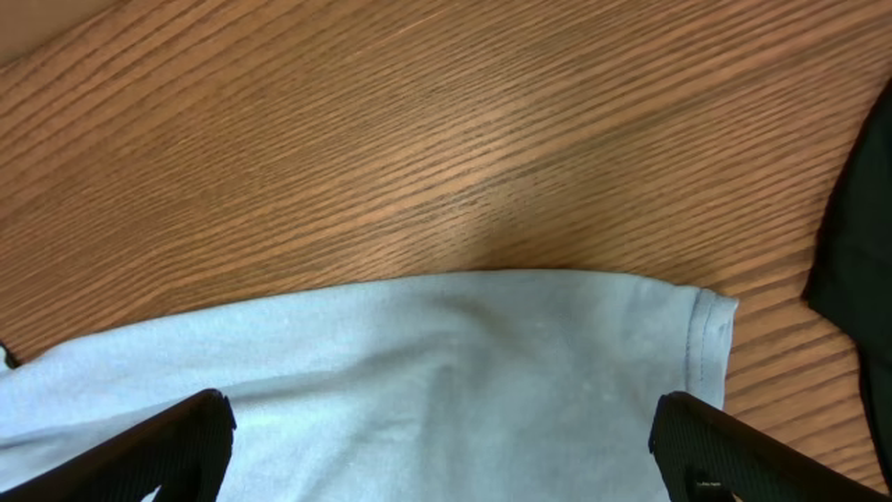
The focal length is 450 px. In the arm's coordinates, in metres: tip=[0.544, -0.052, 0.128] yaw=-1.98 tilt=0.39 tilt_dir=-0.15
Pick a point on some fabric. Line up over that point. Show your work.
Fabric: at (453, 385)
Where the gripper would land: (469, 305)
Offset right in the image ≈ -0.008 m
Offset up in the image ≈ -0.040 m
Image right, in the arm's axes = (cos(yaw), sin(yaw)) = (cos(-1.98), sin(-1.98)) = (-0.398, -0.917)
Image up, in the arm's axes = (-sin(yaw), cos(yaw)) = (0.917, -0.398)
Move = offset right × image right + offset up × image up = -0.008 × (-0.398, -0.917) + (-0.040) × (0.917, -0.398) = (-0.033, 0.023) m
Target = tip + move = (0.544, -0.052) + (-0.033, 0.023) = (0.511, -0.029) m
Length of the move = √((-0.033)² + 0.023²) = 0.040 m
Lined up before moving (within 0.02 m)? 0.040 ≥ 0.02, so no
